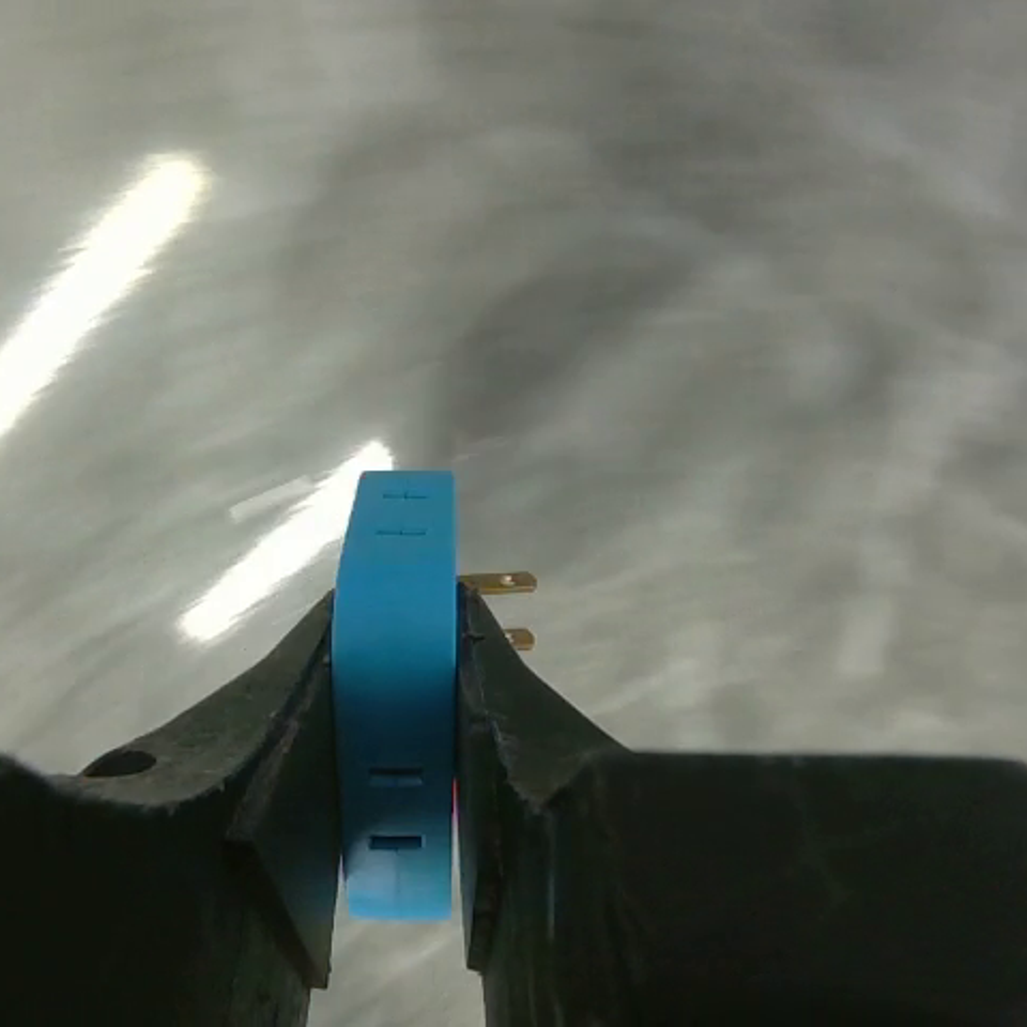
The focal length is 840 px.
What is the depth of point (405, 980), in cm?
29.0
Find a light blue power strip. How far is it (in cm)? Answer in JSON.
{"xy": [396, 578], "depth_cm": 12.3}
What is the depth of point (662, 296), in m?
0.17
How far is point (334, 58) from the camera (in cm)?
14.9
